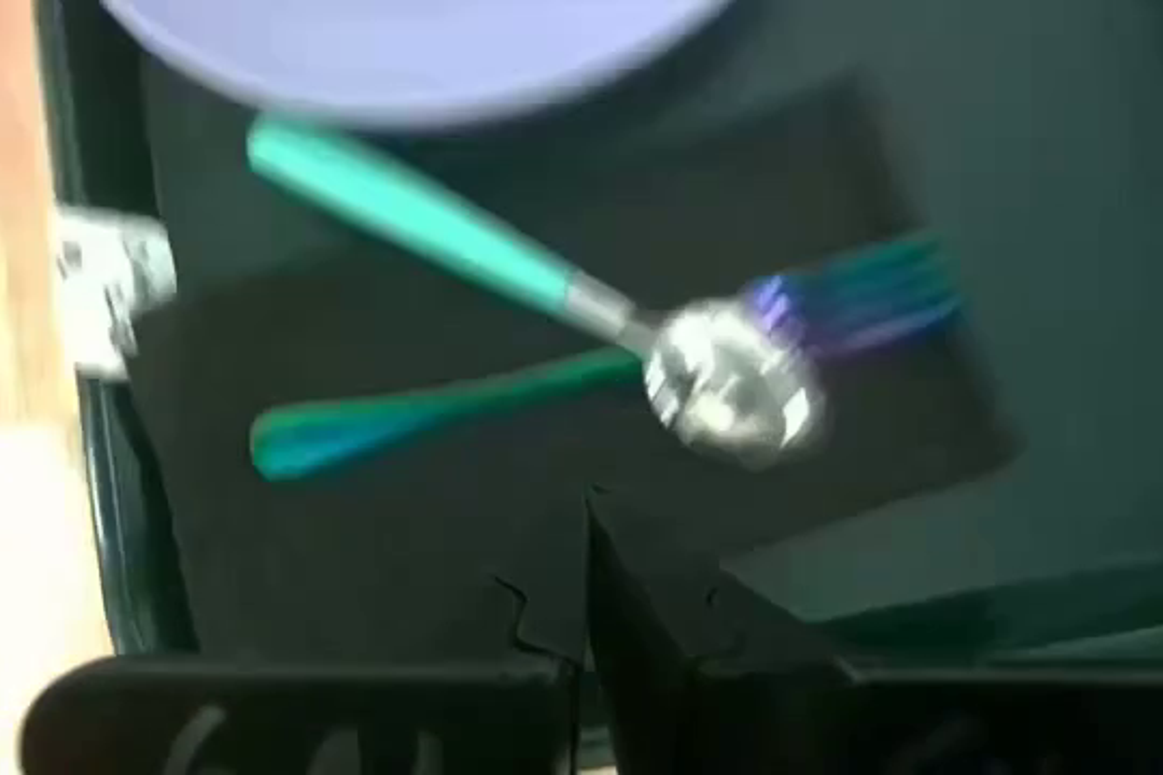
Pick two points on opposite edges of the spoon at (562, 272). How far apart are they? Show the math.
True size ~ 17.0 cm
Edges: (346, 136), (816, 433)
Size in pixels = sqrt((816 - 346)**2 + (433 - 136)**2) = 556 px
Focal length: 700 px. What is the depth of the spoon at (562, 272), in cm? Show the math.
Distance = focal length * true size / size in pixels = 700 * 17.0 / 556 = 21.4 cm
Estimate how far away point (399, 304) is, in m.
0.212
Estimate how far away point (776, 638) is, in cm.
6.1
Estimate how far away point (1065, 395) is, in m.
0.195
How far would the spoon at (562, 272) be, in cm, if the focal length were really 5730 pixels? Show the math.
Distance = focal length * true size / size in pixels = 5730 * 17.0 / 556 = 175.2 cm
